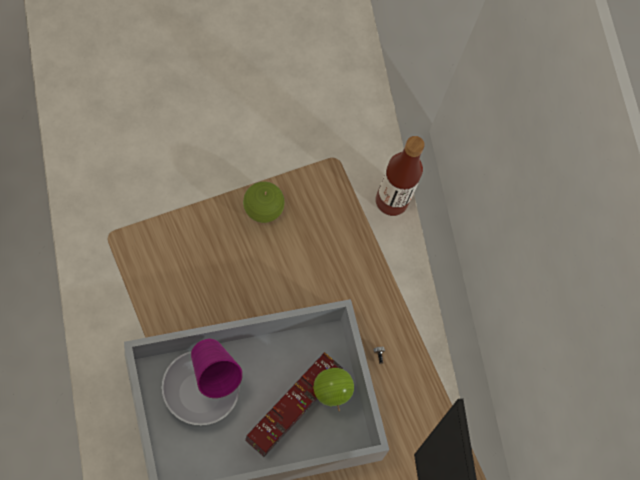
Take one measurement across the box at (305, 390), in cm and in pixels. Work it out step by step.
True span ≈ 19.7 cm
Edge pixels: (254, 447), (334, 360)
Span in pixels = √((334 - 254)² + (447 - 360)²) = 118 px
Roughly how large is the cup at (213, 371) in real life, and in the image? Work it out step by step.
True span ≈ 9.5 cm
Edge pixels: (193, 348), (231, 392)
Span in pixels = √((231 - 193)² + (392 - 348)²) = 58 px
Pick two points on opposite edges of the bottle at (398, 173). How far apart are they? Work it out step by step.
True span ≈ 5.9 cm
Edge pixels: (386, 168), (418, 182)
Span in pixels = √((418 - 386)² + (182 - 168)²) = 35 px
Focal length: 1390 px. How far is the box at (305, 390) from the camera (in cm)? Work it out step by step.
Depth = focal length · true span / span in pixels = 1390 · 19.7 / 118 = 232.1 cm
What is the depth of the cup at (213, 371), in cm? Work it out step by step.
Depth = focal length · true span / span in pixels = 1390 · 9.5 / 58 = 227.7 cm
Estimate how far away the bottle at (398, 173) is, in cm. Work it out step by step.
Depth = focal length · true span / span in pixels = 1390 · 5.9 / 35 = 234.3 cm
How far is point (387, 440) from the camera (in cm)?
230.1
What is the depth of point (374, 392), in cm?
225.1
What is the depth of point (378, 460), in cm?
228.1
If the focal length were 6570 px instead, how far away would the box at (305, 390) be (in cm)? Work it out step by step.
Depth = focal length · true span / span in pixels = 6570 · 19.7 / 118 = 1096.9 cm
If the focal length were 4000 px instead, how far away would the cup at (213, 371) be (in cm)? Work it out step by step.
Depth = focal length · true span / span in pixels = 4000 · 9.5 / 58 = 655.2 cm
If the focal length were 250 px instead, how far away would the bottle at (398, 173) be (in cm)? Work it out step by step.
Depth = focal length · true span / span in pixels = 250 · 5.9 / 35 = 42.1 cm
